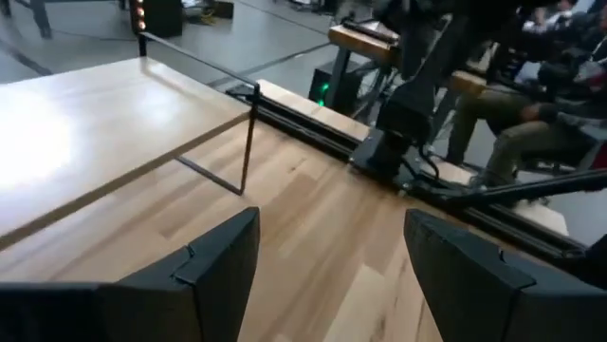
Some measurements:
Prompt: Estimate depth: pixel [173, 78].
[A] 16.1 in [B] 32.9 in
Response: A

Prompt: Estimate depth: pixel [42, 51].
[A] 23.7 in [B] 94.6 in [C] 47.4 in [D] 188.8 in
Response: B

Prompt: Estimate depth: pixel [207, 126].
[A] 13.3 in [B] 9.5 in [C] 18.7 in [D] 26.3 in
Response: A

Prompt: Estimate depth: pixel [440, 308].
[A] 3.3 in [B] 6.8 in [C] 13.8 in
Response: A

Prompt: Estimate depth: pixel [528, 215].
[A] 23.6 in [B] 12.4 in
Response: A

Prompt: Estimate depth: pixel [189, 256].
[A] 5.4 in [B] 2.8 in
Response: B

